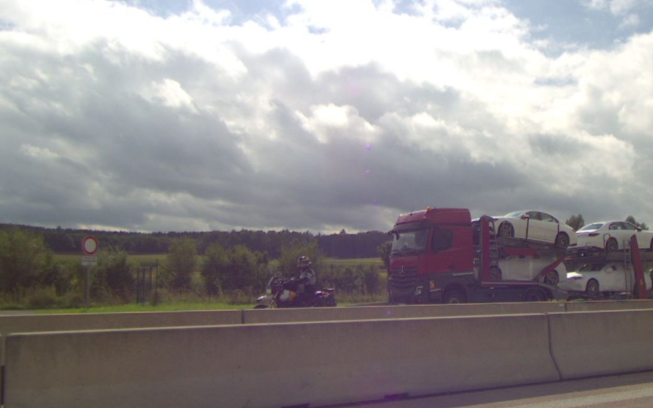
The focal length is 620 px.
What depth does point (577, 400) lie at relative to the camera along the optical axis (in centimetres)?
628

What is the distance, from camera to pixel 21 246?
61508mm

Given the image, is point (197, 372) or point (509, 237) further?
point (509, 237)

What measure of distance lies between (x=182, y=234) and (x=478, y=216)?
53792 mm

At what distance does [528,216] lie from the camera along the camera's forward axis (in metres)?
23.7

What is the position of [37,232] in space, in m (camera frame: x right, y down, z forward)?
(-27.22, 2.74, 61.78)

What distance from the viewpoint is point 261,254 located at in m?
74.6

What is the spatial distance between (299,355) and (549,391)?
113 inches

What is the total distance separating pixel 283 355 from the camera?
20.2 ft

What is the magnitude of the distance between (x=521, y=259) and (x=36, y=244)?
5123cm

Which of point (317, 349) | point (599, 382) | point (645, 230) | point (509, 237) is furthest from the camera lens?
point (645, 230)

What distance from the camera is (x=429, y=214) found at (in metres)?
23.7

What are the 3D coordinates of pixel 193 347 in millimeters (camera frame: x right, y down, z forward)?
(-1218, 1274, 5787)

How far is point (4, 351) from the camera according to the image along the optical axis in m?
5.17

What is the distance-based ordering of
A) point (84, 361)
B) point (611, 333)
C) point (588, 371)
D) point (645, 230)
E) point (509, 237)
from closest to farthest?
point (84, 361) → point (588, 371) → point (611, 333) → point (509, 237) → point (645, 230)

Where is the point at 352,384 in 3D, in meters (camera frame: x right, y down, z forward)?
(0.26, 1.78, 6.29)

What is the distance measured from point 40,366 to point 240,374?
1676 mm

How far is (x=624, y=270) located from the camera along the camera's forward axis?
84.9ft

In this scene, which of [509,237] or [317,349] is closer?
[317,349]

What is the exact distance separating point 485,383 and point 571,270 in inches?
753

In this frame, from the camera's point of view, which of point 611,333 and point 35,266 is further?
point 35,266

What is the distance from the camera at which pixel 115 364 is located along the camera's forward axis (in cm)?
550

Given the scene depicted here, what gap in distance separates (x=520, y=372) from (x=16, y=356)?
5.33 metres
